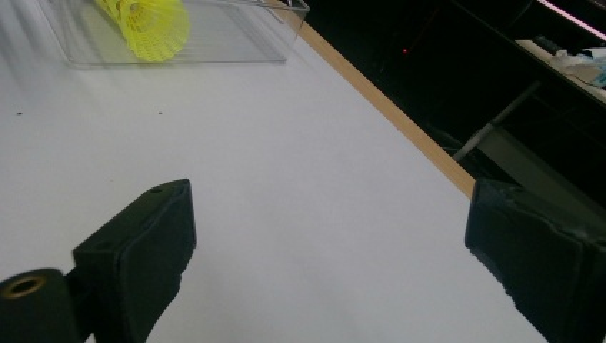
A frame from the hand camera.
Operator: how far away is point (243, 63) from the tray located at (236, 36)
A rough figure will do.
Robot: ~4 cm
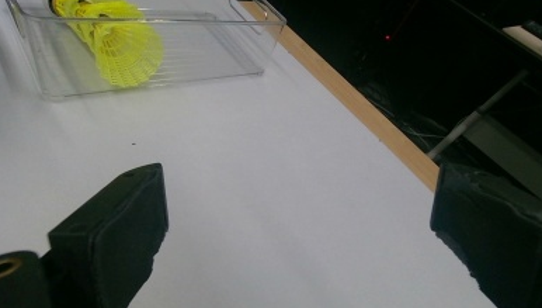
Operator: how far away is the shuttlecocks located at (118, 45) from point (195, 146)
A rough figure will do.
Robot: ~11 cm
